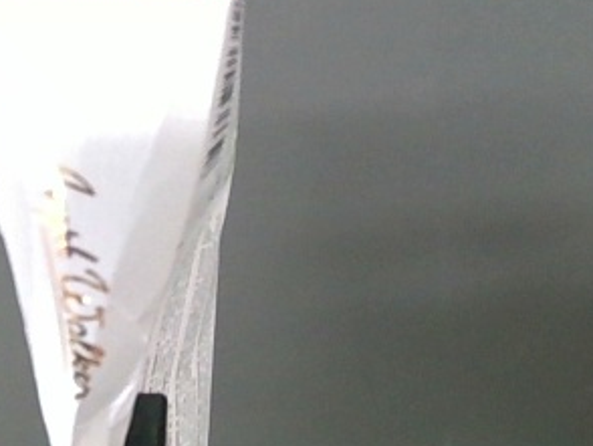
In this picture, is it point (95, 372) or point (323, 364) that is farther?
point (323, 364)

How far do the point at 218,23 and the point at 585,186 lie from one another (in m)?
0.55

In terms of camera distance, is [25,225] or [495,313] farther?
[495,313]

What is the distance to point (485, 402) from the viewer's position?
659 mm

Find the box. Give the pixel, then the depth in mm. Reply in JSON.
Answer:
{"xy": [107, 168], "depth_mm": 108}

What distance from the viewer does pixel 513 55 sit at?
0.59 metres

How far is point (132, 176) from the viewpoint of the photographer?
109mm

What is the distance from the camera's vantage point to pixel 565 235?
0.62 m

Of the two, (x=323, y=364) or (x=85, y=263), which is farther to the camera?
(x=323, y=364)

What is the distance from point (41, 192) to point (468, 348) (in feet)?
1.88

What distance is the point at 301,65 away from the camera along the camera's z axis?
57.7cm

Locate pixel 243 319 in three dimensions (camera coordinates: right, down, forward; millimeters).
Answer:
(-44, 76, 628)

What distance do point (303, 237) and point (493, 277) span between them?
14.7 cm

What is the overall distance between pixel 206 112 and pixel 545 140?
1.740 feet

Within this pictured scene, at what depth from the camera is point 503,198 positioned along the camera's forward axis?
61.4 cm

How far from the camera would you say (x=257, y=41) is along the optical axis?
57.0 centimetres

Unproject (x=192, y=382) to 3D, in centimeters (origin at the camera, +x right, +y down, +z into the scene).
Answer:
(-2.8, 4.2, 20.7)

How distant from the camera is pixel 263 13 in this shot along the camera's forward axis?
22.25 inches
